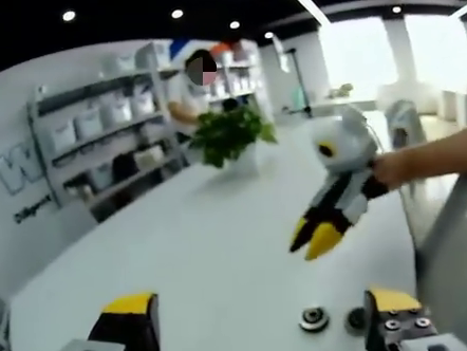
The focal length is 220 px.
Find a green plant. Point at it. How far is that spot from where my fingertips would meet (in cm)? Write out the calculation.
Where the fingertips would meet: pixel (262, 294), depth ≈ 11.6 cm
Green plant: pixel (224, 133), depth ≈ 83.2 cm
Forward = object depth - fingertip depth = 83.2 - 11.6 = 71.6 cm
Right of the fingertips ≈ -12.6 cm
Down from the fingertips ≈ -27.2 cm
Straight-line distance = √(forward² + right² + down²) = √(71.6² + (-12.6)² + (-27.2)²) = 77.6 cm
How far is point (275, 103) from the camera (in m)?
4.951
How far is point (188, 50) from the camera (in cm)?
307.8
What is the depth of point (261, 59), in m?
4.670
